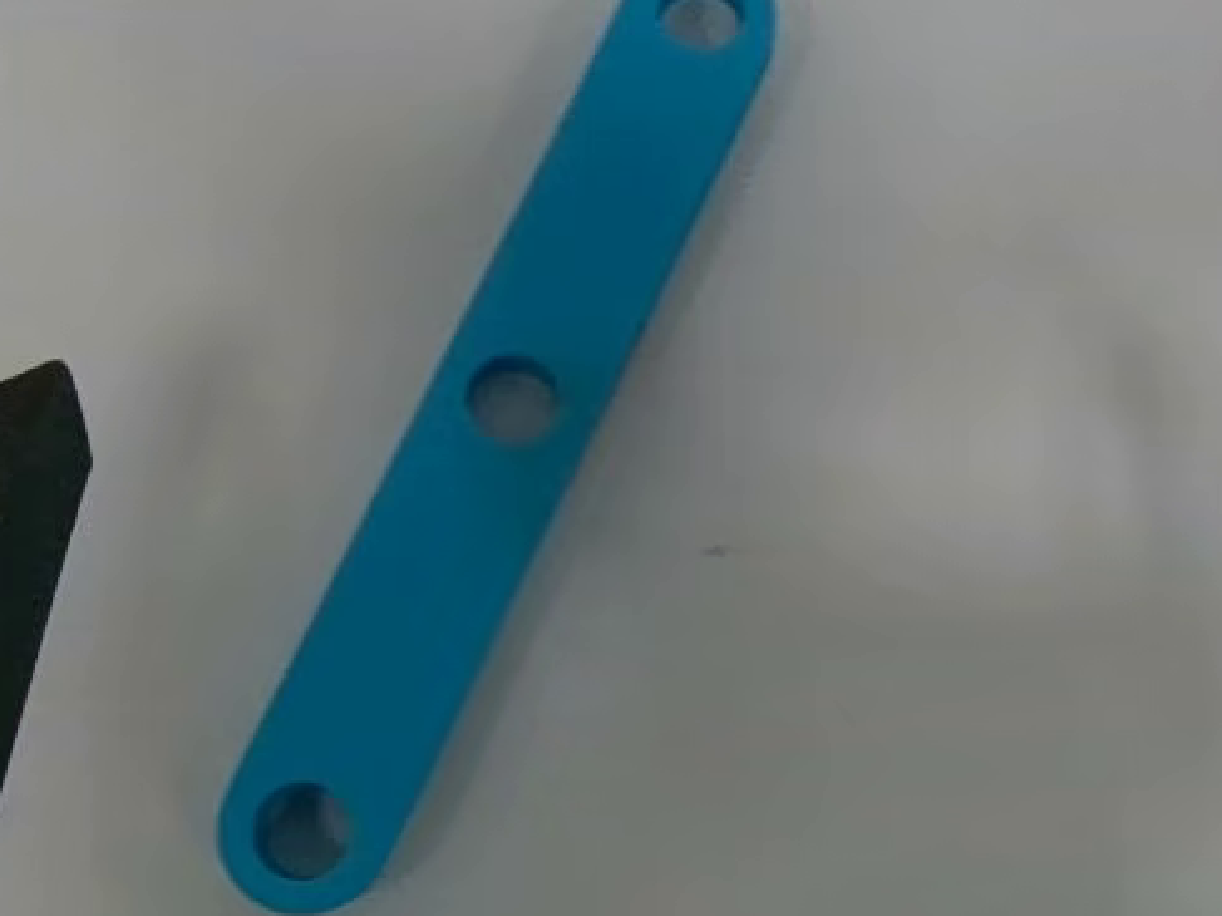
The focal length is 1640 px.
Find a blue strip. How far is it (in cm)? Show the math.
Position in the image: (402, 636)
Endpoints: (425, 392), (575, 467)
Size in the image = √((575 - 425)² + (467 - 392)²) = 168 px
Physical size ≈ 1.8 cm
Distance = focal length · physical size / size in the image = 1640 · 1.8 / 168 = 17.6 cm
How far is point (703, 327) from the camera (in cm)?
18.8
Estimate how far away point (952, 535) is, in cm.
18.5
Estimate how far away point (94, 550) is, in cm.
18.1
